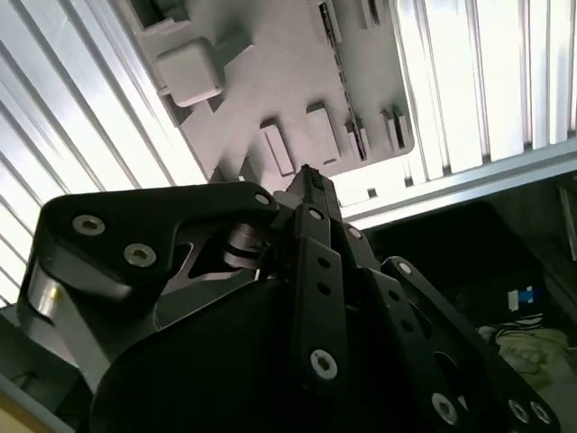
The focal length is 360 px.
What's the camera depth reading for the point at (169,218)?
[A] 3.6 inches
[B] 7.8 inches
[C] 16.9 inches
[A]
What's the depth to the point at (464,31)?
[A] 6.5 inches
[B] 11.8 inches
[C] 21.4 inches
[B]
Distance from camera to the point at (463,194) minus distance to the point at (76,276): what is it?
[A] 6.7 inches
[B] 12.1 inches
[B]
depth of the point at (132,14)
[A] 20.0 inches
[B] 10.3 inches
[B]
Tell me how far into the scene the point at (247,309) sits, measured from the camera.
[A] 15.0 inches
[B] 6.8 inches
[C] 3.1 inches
[C]
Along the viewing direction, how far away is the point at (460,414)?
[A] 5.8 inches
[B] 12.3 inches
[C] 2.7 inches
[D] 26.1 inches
[C]
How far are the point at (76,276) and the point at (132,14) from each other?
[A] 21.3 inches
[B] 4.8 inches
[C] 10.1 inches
[C]
